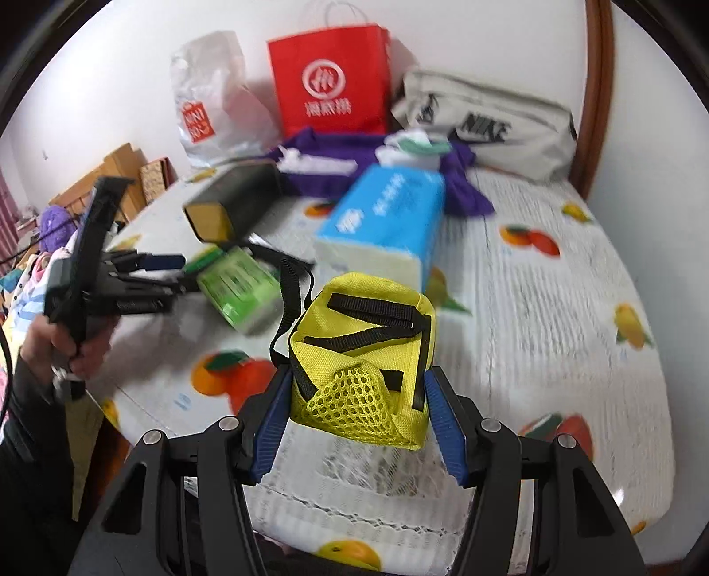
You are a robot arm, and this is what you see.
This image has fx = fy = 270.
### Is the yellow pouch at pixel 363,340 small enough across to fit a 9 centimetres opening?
yep

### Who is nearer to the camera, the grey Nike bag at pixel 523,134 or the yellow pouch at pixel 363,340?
the yellow pouch

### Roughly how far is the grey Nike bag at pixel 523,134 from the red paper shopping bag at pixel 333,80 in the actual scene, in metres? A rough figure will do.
0.37 metres

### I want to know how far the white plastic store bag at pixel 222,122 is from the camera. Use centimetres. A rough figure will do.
42 centimetres

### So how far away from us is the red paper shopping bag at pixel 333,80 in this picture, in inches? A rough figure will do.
16 inches

